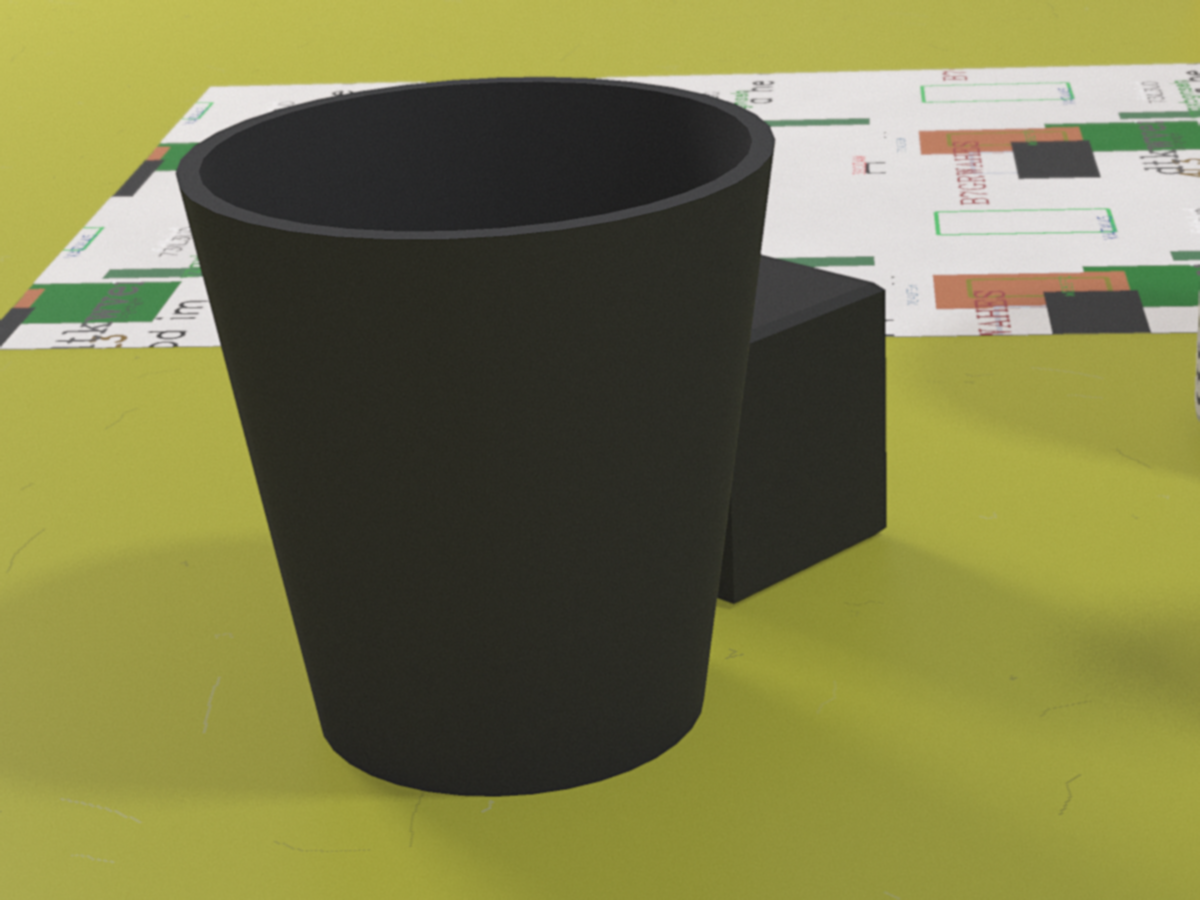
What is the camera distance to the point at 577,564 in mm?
329

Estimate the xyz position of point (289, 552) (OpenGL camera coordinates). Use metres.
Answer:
(-0.040, -0.013, -0.343)

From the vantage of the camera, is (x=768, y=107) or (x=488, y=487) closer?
(x=488, y=487)

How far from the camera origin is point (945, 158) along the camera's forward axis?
61.6cm

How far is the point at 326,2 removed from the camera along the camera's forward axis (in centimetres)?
81.1

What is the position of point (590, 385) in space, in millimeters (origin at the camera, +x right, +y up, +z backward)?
(-1, 8, -317)

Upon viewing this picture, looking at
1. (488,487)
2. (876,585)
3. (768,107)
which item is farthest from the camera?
(768,107)

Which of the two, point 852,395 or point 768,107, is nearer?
point 852,395

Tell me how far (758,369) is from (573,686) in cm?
6.8

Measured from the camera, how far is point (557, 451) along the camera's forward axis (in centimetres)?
32.0

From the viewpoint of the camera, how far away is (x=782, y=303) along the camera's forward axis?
39.4 centimetres

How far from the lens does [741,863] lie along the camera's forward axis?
1.070ft

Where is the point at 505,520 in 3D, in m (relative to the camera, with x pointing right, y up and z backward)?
(-0.012, -0.009, -0.323)

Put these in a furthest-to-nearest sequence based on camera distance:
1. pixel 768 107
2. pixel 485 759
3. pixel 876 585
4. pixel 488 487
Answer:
pixel 768 107
pixel 876 585
pixel 485 759
pixel 488 487

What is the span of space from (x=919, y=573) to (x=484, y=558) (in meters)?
0.100

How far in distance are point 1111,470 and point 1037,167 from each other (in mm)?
182

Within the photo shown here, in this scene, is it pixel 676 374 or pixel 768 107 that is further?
pixel 768 107

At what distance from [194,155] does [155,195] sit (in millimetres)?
280

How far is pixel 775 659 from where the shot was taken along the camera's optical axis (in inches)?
14.88

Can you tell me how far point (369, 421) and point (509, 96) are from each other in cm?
7.3

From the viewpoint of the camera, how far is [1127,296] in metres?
0.518

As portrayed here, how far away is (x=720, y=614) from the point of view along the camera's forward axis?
393 millimetres

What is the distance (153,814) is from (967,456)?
16.4 cm
